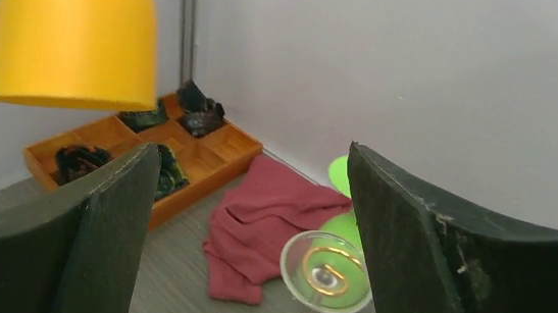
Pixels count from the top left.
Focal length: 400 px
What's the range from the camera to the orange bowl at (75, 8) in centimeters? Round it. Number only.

18

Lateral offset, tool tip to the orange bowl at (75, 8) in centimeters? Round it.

8 left

